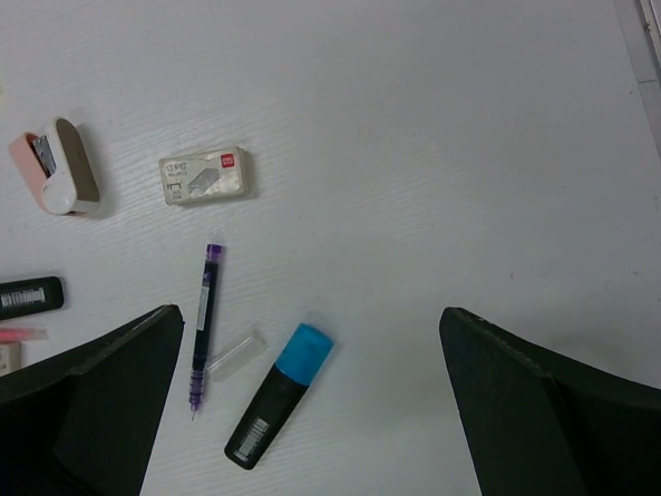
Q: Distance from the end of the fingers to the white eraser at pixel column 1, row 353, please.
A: approx. 28.1 centimetres
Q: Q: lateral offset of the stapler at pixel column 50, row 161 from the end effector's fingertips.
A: left 17.0 centimetres
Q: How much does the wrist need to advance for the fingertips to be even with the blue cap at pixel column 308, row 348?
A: approx. 5.5 centimetres
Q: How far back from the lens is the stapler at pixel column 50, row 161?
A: approx. 28.6 centimetres
